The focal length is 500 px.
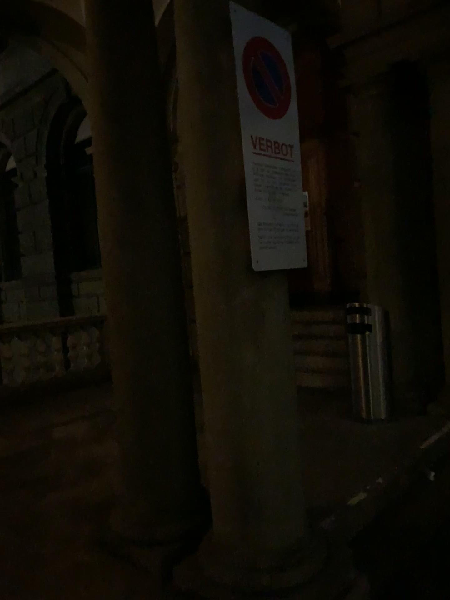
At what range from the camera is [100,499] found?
10.4 ft

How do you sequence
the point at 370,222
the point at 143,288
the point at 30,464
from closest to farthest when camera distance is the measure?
the point at 143,288 → the point at 30,464 → the point at 370,222

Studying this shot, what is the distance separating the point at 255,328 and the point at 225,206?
507 mm

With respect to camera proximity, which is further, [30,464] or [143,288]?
[30,464]

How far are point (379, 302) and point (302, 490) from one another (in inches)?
115

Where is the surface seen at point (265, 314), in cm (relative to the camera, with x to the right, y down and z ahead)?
(17, 8, 202)

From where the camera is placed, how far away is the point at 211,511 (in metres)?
2.16

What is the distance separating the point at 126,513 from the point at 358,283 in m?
3.10

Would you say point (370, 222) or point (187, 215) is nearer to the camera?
point (187, 215)

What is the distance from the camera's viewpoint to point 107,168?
97.1 inches

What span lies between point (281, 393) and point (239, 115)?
114cm

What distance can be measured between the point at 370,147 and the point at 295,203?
2.95m

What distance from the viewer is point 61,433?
4551 mm

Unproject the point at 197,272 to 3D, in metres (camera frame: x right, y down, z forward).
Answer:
(-0.12, -0.09, 2.12)

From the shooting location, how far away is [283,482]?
205 cm

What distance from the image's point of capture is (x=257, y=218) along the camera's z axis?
1949 millimetres

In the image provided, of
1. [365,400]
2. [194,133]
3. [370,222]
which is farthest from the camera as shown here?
[370,222]

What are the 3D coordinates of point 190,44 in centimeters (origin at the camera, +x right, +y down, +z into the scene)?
(-14, -101, 201)

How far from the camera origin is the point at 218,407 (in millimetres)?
2059

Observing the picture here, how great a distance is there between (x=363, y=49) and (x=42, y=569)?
15.5ft

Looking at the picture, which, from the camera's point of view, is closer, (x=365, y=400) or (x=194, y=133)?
(x=194, y=133)

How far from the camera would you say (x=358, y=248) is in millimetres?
4770

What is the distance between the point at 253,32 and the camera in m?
2.01
